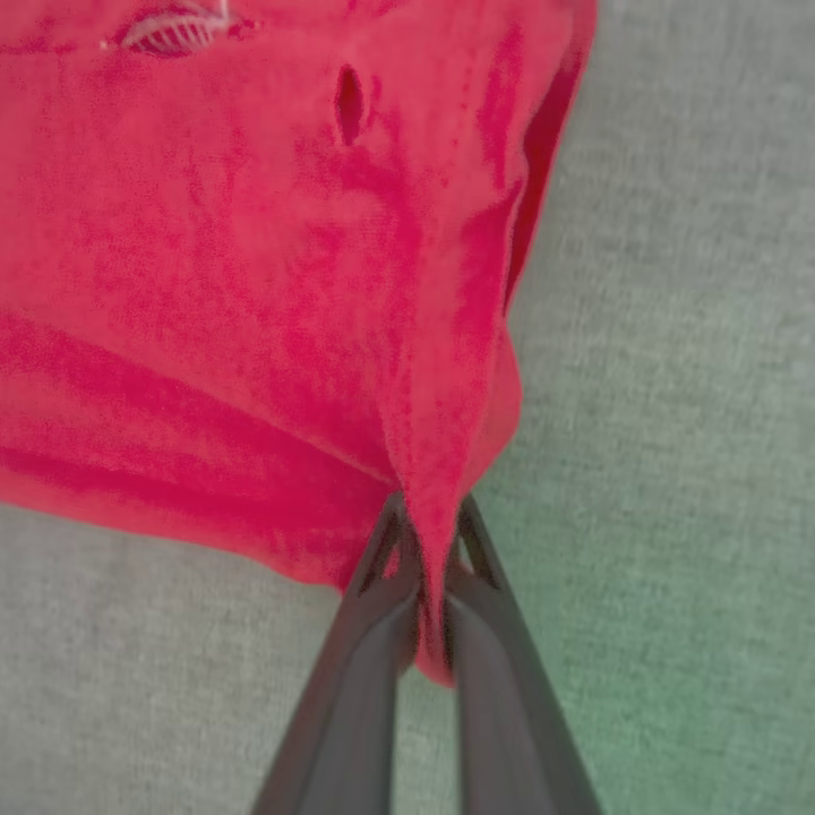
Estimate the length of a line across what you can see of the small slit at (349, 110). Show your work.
Real size ≈ 1.2 cm
Edges: (349, 67), (349, 140)
Size in the image = 140 − 67 = 73 px
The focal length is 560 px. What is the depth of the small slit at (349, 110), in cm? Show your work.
Depth = focal length × real size ÷ size in the image = 560 × 1.2 ÷ 73 = 9.2 cm
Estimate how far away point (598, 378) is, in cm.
9.9
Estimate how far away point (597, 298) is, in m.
0.098
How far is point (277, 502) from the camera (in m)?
0.102
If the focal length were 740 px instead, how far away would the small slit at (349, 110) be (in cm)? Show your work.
Depth = focal length × real size ÷ size in the image = 740 × 1.2 ÷ 73 = 12.2 cm
